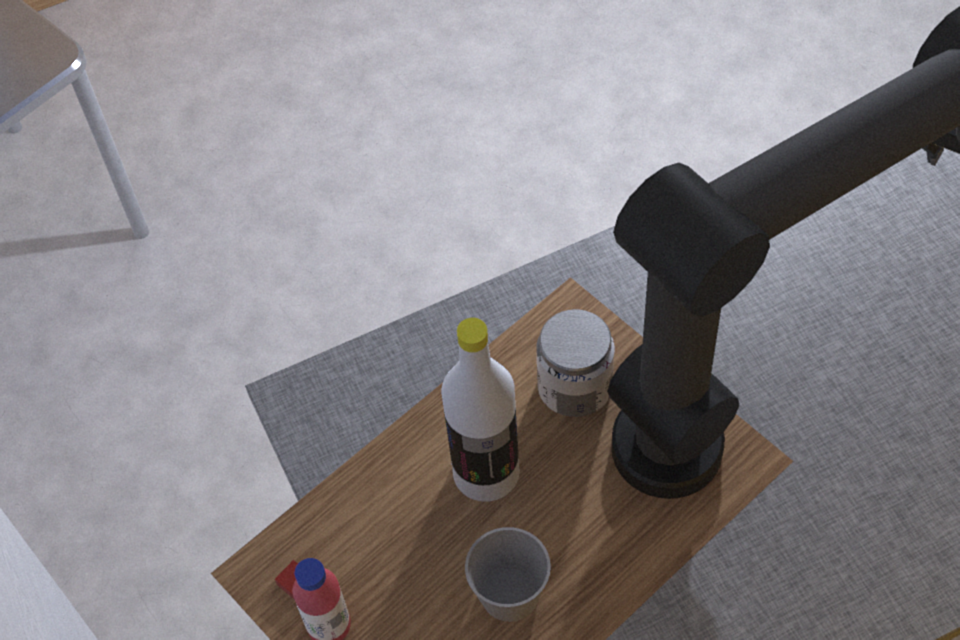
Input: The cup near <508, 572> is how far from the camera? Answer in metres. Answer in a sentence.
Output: As far as I can tell, the cup near <508, 572> is 1.62 m from the camera.
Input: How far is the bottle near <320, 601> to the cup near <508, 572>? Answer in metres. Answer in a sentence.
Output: As the crow flies, the bottle near <320, 601> to the cup near <508, 572> is 0.23 m.
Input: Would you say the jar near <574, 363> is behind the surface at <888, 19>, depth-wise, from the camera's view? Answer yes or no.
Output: No.
